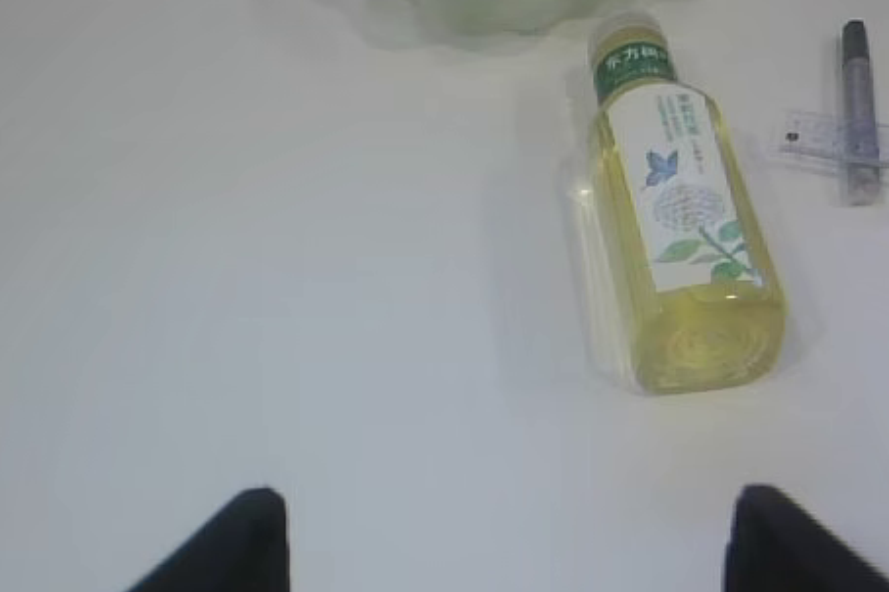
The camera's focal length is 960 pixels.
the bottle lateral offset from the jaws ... right 7.2 cm
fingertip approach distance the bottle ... 27.7 cm
